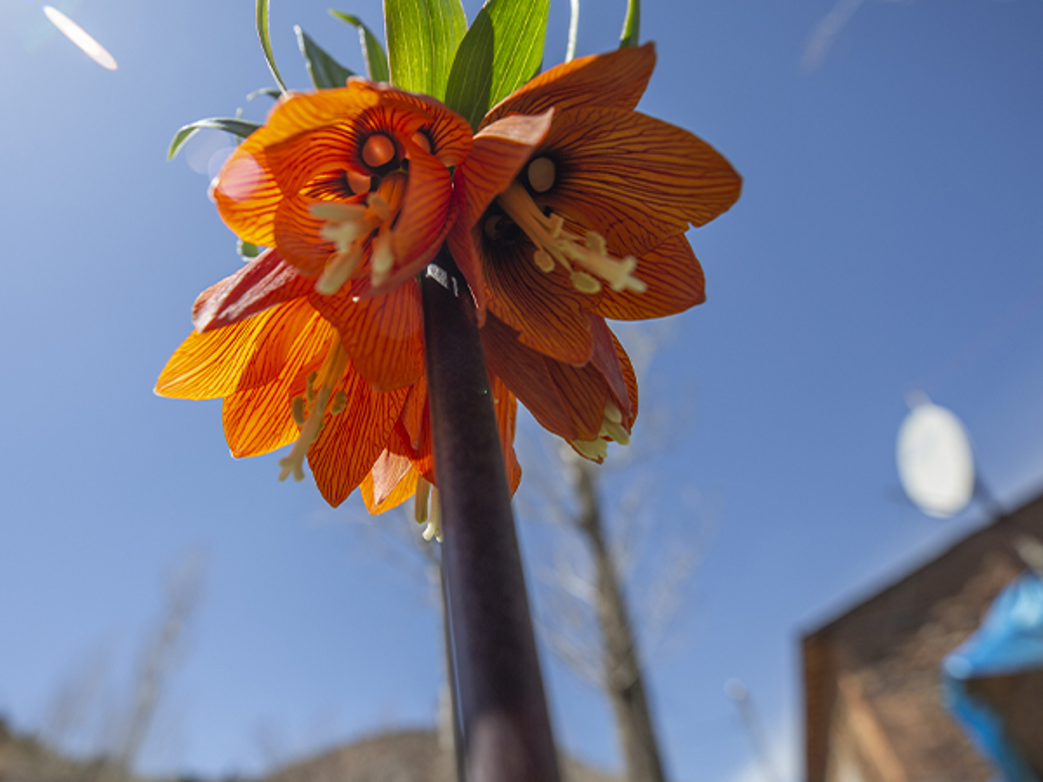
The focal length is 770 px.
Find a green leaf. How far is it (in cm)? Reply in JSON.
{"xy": [414, 14], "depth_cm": 20.2}
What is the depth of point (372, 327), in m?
0.19
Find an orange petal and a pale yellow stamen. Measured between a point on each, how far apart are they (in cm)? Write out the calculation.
Orange petal: pixel (635, 178), depth ~ 19.0 cm
Pale yellow stamen: pixel (569, 245), depth ~ 17.9 cm
Difference in the image plane ~ 2.6 cm
Depth difference = 19.0 - 17.9 = 1.1 cm
Straight-line distance = sqrt(difference in the image plane**2 + depth difference**2) = sqrt(2.6**2 + 1.1**2) = 2.8 cm
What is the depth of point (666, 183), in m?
0.19
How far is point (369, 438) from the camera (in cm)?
21.6
